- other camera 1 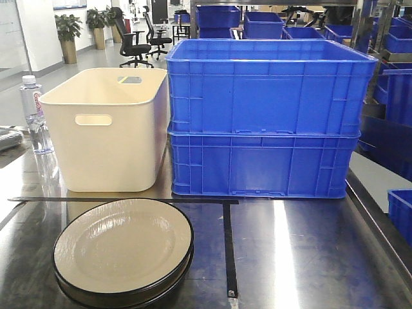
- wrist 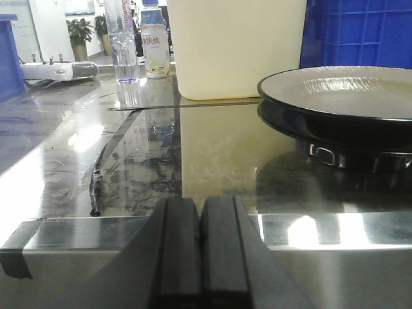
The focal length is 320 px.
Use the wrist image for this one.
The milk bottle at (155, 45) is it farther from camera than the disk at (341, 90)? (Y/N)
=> Y
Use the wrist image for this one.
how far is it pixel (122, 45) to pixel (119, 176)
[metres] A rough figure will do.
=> 0.50
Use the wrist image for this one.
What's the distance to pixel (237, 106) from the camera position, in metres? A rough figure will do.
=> 0.54
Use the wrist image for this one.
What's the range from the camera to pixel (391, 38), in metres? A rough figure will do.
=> 0.53
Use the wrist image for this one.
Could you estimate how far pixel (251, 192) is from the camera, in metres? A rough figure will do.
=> 0.29
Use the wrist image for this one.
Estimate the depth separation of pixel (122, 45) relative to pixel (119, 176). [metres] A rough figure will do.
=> 0.41
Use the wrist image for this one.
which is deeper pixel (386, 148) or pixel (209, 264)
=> pixel (386, 148)
